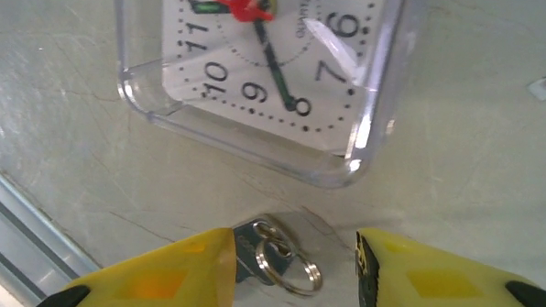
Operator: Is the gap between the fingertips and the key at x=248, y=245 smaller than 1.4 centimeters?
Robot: no
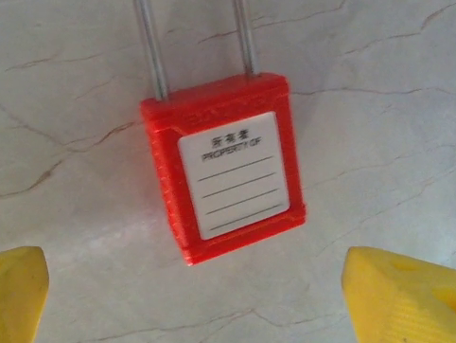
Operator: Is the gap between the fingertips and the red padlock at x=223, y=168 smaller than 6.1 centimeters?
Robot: yes
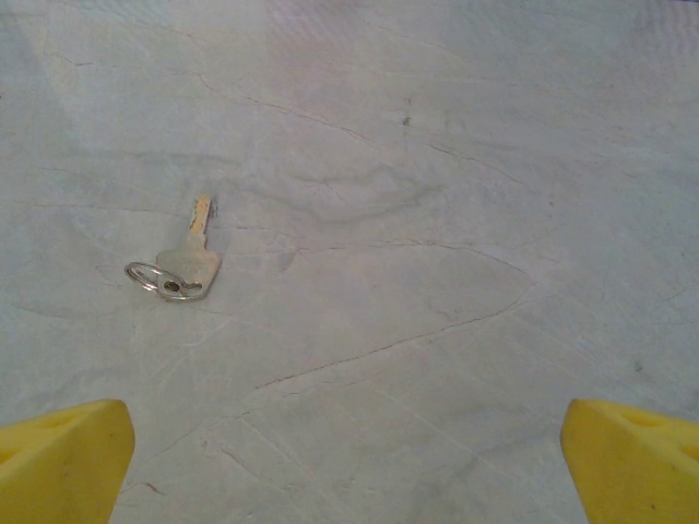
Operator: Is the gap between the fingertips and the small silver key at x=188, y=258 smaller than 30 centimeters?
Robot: yes
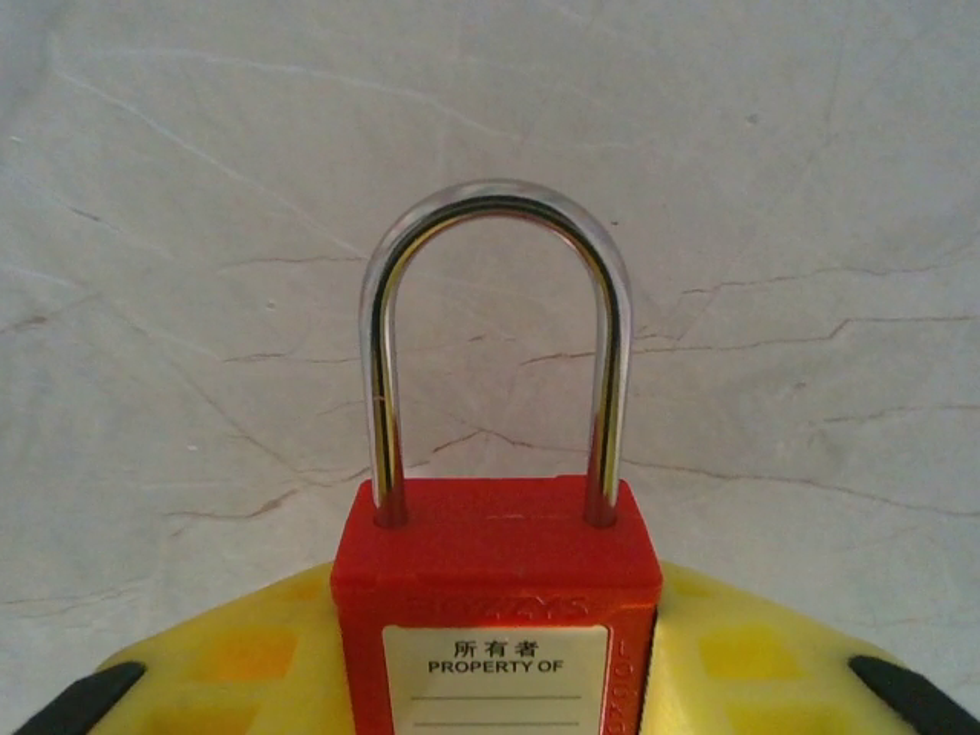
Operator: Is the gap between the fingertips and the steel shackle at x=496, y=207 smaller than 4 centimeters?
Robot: no
